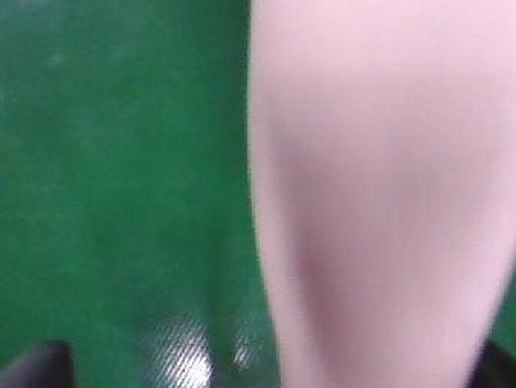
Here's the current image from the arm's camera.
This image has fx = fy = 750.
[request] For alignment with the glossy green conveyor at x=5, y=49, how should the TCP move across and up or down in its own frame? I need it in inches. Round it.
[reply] 2 inches left, 2 inches up
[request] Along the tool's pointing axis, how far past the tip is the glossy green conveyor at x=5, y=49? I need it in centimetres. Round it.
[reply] about 4 centimetres
